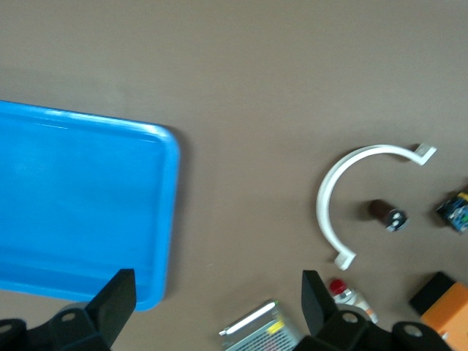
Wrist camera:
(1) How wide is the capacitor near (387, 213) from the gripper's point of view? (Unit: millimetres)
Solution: 25 millimetres
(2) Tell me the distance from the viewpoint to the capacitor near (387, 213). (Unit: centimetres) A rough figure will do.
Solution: 35 centimetres
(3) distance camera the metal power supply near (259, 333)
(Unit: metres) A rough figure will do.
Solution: 0.39 metres
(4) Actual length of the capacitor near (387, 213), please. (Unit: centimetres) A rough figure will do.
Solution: 5 centimetres
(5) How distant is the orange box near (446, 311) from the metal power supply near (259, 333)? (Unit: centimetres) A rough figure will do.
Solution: 25 centimetres
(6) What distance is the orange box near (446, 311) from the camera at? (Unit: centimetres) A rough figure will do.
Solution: 37 centimetres
